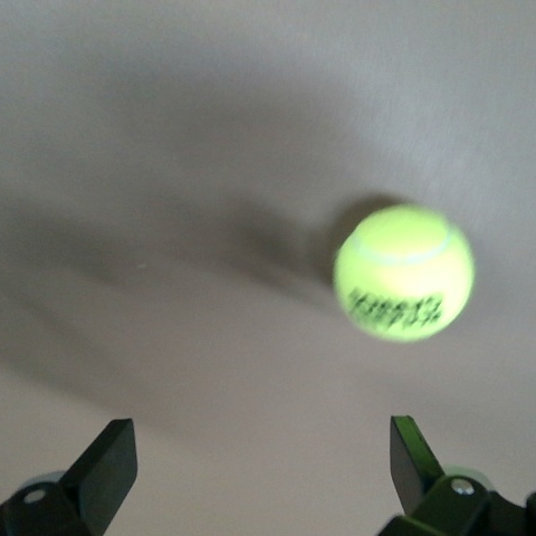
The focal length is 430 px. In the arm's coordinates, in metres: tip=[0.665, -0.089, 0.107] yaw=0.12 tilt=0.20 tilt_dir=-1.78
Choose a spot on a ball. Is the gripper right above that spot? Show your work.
Ball: pixel (403, 271)
Where the gripper would land: (283, 317)
Error right in the image ~ 0.058 m
Error up in the image ~ 0.047 m
Image right, in the arm's axes = (cos(yaw), sin(yaw)) = (cos(0.12), sin(0.12)) = (0.993, 0.120)
Image up, in the arm's axes = (-sin(yaw), cos(yaw)) = (-0.120, 0.993)
Move = error right * image right + error up * image up = 0.058 * (0.993, 0.120) + 0.047 * (-0.120, 0.993) = (0.052, 0.054) m
New position = tip + move = (0.665, -0.089) + (0.052, 0.054) = (0.717, -0.035) m
Length of the move = sqrt(0.052**2 + 0.054**2) = 0.075 m
Lined up (within 0.02 m)? 0.075 >= 0.02, so no
